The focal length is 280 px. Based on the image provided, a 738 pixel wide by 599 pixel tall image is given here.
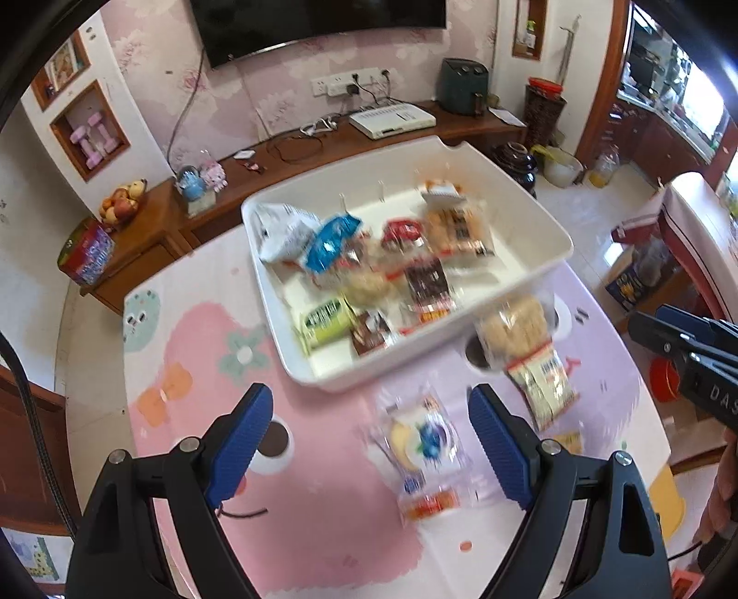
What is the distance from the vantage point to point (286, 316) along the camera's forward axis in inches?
11.21

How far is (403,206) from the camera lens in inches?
15.22

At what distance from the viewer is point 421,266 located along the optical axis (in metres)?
0.283

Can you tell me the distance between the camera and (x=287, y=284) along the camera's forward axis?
1.109 feet

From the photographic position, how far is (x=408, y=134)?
1.012 meters

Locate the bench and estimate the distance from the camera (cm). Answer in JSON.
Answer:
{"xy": [322, 529], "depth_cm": 21.5}

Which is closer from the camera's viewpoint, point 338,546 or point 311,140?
point 338,546

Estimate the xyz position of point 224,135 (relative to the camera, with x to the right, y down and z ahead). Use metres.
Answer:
(-0.641, -0.799, 0.978)

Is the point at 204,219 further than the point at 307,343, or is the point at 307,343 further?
the point at 204,219

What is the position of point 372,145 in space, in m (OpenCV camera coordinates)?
(0.024, -0.662, 0.983)

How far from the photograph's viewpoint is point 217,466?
0.064 m

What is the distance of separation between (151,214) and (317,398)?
1.002 meters

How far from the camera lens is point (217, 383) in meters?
0.292

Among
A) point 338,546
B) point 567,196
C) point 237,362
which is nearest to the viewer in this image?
point 338,546

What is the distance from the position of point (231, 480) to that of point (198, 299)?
0.347m

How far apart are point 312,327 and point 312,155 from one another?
94.5 cm

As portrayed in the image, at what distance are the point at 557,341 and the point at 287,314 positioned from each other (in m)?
0.312

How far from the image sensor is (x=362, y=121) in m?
1.017

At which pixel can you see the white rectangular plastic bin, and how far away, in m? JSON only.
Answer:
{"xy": [548, 226], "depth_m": 0.260}
